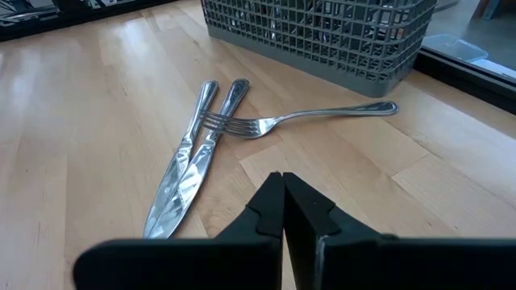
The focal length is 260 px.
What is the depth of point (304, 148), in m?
0.235
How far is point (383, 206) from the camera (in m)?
0.187
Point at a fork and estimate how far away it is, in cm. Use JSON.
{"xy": [244, 128], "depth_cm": 25.7}
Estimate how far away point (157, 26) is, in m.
0.493
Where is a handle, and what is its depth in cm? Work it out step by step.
Location: (384, 108)
Edges: (291, 113), (398, 107)
Size in the image = √((398 − 291)² + (113 − 107)²) = 107 px
True size ≈ 10.8 cm
Distance from the camera = focal length × true size ÷ size in the image = 260 × 10.8 ÷ 107 = 26.2 cm
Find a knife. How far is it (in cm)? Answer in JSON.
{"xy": [189, 185], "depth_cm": 21.0}
